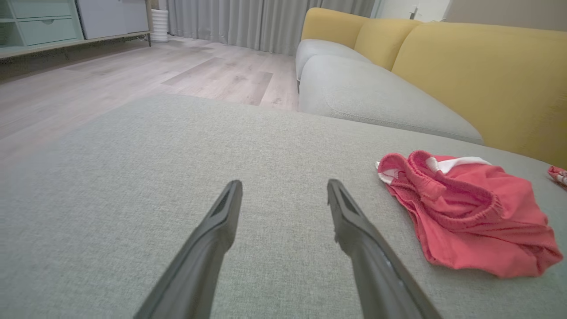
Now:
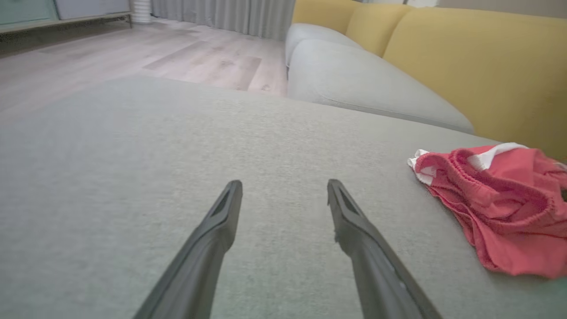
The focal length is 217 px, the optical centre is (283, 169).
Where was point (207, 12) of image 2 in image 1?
[221, 30]
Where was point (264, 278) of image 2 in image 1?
[296, 268]
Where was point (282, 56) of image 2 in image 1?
[293, 70]
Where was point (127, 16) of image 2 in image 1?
[146, 35]
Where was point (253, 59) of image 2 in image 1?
[264, 73]
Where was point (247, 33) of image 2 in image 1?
[258, 48]
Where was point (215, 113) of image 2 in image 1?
[242, 128]
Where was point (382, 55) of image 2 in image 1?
[390, 68]
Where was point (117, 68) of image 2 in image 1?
[138, 84]
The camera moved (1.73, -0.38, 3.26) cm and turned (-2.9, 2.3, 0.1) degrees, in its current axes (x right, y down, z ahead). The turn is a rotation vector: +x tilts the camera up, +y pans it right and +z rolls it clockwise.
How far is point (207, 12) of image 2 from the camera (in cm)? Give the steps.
Same point in image 1: (221, 30)
Lens distortion: small
Corrected for the turn = (221, 30) rotated by (2.9, -2.3, -0.1) degrees = (209, 12)
Disparity in x = 209 − 207 = 2 px, too small to triangulate
Depth by eye ≈ 313.3 cm
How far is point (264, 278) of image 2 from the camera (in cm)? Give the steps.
Same point in image 1: (296, 268)
Lens distortion: small
Corrected for the turn = (296, 268) rotated by (2.9, -2.3, -0.1) degrees = (287, 255)
Disparity in x = 287 − 264 = 23 px
Pixels from centre = 287 − 283 = 4 px
Depth = (focal length × move right − pixels from centre × move ahead) / disparity = (217 × 1.73 − 4 × 3.26) / 23 = (375.41 − 13.04) / 23 = 362.37 / 23 = 15.8 cm
